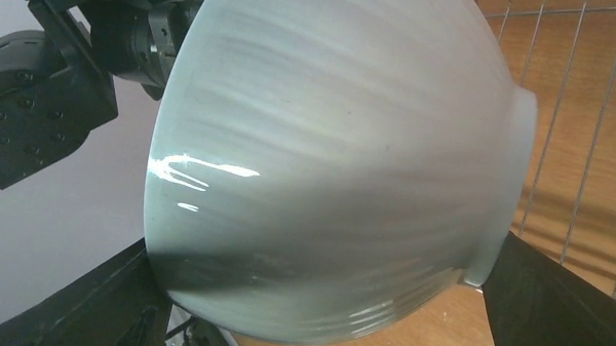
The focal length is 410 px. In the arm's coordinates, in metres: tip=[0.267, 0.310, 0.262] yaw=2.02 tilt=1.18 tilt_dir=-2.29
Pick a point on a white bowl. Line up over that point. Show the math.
White bowl: pixel (343, 138)
Going straight down, the gripper lands at: (328, 257)
Offset right in the image ≈ 0.027 m
Offset up in the image ≈ 0.012 m
Image right, in the arm's axes = (cos(yaw), sin(yaw)) = (cos(2.02), sin(2.02)) = (-0.434, 0.901)
Image up, in the arm's axes = (-sin(yaw), cos(yaw)) = (-0.901, -0.434)
Move = offset right × image right + offset up × image up = 0.027 × (-0.434, 0.901) + 0.012 × (-0.901, -0.434) = (-0.023, 0.019) m
Goal = tip + move = (0.267, 0.310) + (-0.023, 0.019) = (0.244, 0.329) m
Length of the move = √((-0.023)² + 0.019²) = 0.030 m
Already lined up (within 0.02 m)? 0.030 ≥ 0.02, so no
